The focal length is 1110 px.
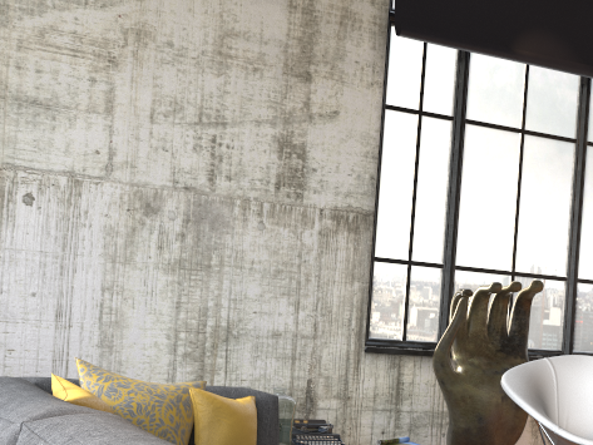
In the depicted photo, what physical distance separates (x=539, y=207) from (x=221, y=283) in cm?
263

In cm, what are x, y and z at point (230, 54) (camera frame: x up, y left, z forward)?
(103, 41, 698)

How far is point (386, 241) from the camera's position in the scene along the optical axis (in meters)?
7.55

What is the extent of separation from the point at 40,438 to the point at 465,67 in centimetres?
575

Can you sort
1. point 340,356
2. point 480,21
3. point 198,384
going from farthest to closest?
point 480,21 > point 340,356 > point 198,384

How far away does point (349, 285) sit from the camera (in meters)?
7.29

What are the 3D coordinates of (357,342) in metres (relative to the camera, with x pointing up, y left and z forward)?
(-0.80, -0.41, 7.29)

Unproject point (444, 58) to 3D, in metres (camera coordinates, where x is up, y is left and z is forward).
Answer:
(1.14, -1.03, 7.83)

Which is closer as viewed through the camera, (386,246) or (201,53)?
(201,53)

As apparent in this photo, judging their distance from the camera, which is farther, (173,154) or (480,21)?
(480,21)

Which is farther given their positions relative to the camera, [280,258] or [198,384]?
[280,258]

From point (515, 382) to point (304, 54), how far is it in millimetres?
2493

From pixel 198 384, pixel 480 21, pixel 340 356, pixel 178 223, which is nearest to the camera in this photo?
pixel 198 384

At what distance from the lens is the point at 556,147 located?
824cm

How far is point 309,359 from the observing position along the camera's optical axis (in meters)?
7.13

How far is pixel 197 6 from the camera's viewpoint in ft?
22.6

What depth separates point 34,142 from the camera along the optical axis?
252 inches

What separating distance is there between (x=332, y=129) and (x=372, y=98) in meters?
0.38

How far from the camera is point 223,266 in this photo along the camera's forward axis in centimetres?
689

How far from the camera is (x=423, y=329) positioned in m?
7.65

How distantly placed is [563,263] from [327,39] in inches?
98.8

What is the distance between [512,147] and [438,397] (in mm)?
1912

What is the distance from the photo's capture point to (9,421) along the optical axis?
2.97 m
